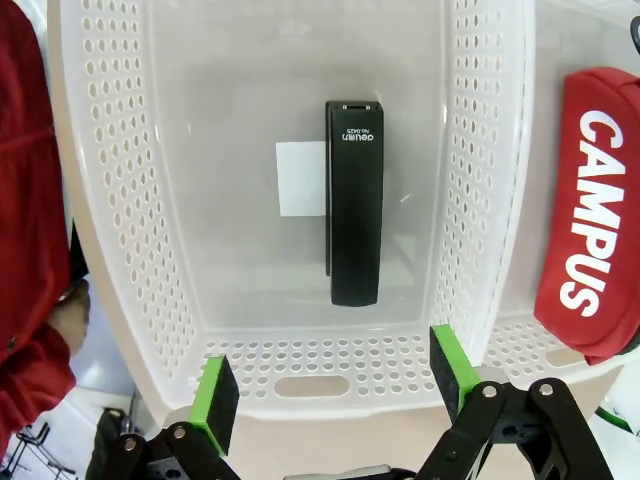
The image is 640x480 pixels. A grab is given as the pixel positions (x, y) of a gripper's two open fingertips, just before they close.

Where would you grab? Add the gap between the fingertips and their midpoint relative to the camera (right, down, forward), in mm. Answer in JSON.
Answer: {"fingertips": [[312, 197], [392, 196]], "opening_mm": 49, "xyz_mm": [20, -30, 220]}

